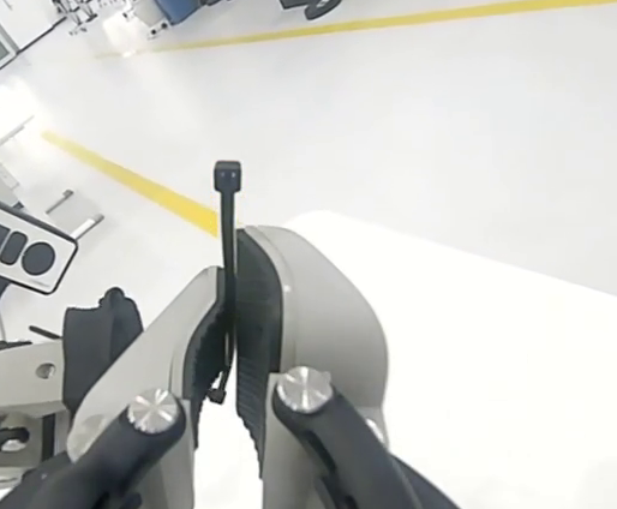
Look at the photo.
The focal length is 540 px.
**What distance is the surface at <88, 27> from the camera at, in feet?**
~20.7 feet

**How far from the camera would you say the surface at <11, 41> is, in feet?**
~19.8 feet

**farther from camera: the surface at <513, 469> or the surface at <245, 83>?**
the surface at <245, 83>

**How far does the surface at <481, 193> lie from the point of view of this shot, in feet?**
~5.3 feet

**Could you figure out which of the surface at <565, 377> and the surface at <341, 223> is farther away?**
the surface at <341, 223>

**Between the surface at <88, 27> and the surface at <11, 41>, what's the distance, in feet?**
~3.1 feet

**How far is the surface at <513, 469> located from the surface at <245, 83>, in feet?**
~10.2 feet

